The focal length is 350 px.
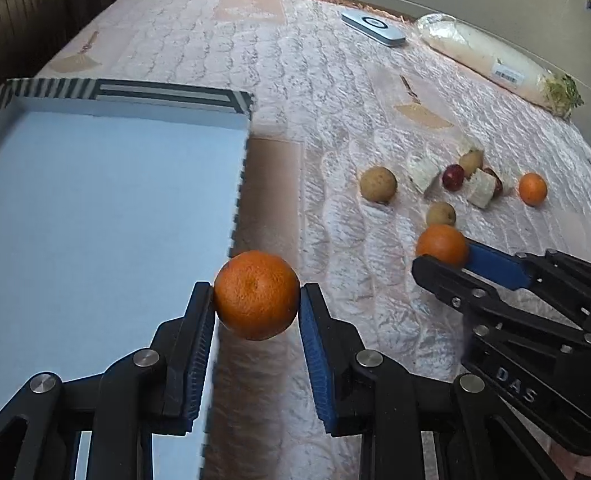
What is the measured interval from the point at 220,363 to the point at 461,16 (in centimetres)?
95.0

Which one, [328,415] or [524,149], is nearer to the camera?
[328,415]

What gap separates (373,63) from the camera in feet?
1.27

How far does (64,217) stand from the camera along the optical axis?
187 millimetres

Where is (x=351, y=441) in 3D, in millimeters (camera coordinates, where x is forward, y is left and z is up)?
(159, -32, -106)

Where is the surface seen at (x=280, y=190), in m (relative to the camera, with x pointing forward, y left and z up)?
(0.239, 0.010, 0.034)

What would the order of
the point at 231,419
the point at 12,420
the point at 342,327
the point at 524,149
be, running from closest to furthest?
the point at 12,420
the point at 342,327
the point at 231,419
the point at 524,149

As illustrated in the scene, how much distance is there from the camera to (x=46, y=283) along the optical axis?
0.16 m

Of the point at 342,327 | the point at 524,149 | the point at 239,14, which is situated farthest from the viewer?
the point at 239,14

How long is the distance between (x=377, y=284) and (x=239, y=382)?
4.09 inches

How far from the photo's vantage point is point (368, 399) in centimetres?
7.4

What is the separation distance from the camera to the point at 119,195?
20.5 cm

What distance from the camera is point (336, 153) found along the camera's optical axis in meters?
0.27

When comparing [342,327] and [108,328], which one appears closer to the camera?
[342,327]

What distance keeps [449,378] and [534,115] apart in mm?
481

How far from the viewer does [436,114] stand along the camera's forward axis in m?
0.35

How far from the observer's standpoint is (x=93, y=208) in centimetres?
19.6

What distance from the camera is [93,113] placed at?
9.32 inches

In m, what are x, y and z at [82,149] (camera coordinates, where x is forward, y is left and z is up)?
(0.218, 0.159, 0.066)

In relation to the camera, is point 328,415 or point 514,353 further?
point 514,353

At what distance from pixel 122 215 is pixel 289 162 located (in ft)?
0.42

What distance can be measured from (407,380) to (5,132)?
324 millimetres

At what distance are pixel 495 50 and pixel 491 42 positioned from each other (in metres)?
0.01
